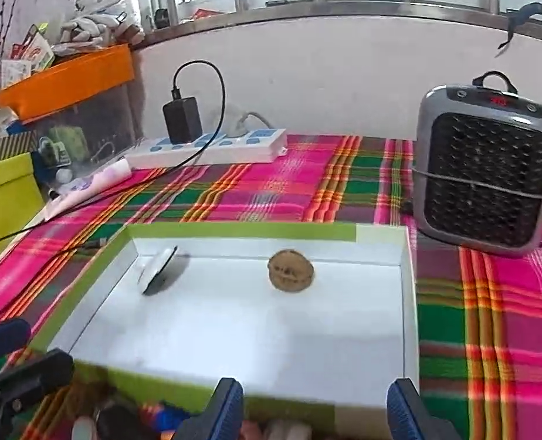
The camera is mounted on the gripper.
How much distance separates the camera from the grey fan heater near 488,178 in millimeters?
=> Its depth is about 231 mm.
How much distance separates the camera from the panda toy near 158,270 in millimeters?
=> Its depth is about 263 mm.
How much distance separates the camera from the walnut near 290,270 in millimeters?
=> Its depth is about 244 mm.
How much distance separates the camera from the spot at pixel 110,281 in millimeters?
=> Its depth is about 285 mm.
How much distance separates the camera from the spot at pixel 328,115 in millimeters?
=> Its depth is about 602 mm.
